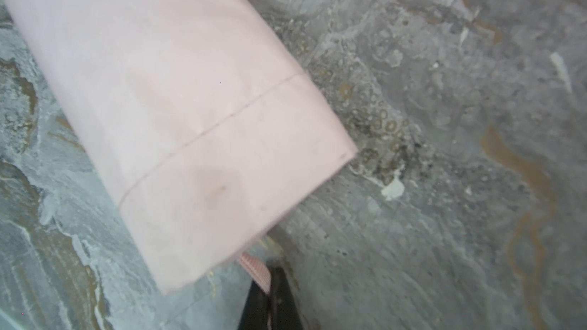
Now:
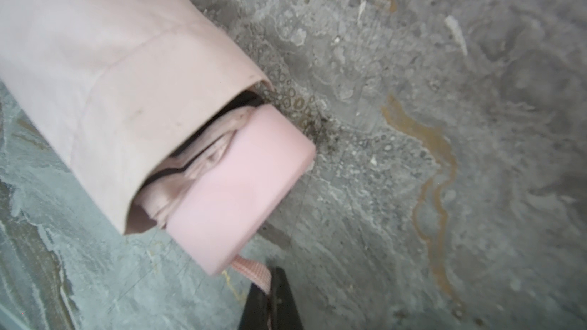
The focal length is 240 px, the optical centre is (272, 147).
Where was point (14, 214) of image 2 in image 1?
[43, 221]
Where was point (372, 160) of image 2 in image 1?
[467, 190]
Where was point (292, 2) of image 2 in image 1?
[389, 22]
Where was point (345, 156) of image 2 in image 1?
[438, 184]
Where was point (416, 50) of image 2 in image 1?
[519, 83]
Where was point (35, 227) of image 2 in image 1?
[69, 238]
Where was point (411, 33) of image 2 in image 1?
[514, 66]
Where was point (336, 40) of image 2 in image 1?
[435, 65]
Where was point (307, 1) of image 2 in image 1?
[406, 23]
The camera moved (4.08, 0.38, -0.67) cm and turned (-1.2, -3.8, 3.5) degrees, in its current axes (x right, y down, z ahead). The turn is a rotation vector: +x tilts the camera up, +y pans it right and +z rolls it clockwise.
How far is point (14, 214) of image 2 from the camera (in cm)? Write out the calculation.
In image 1: (43, 221)
Lens distortion: small
Without the rotation = (43, 221) rotated by (1.2, 3.8, -3.5) degrees = (77, 224)
Shift in x = 77 - 14 = 63 px
Pixels from centre = 77 - 272 = -195 px
Depth = (focal length × move right - pixels from centre × move ahead) / shift = (240 × 4.08 - (-195) × (-0.67)) / 63 = (979.2 - 130.65) / 63 = 848.55 / 63 = 13.5 cm
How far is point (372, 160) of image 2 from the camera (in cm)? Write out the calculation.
In image 1: (467, 190)
Lens distortion: small
Without the rotation = (467, 190) rotated by (1.2, 3.8, -3.5) degrees = (497, 174)
Shift in x = 497 - 372 = 125 px
Pixels from centre = 497 - 272 = 225 px
Depth = (focal length × move right - pixels from centre × move ahead) / shift = (240 × 4.08 - 225 × (-0.67)) / 125 = (979.2 - (-150.75)) / 125 = 1129.95 / 125 = 9.0 cm
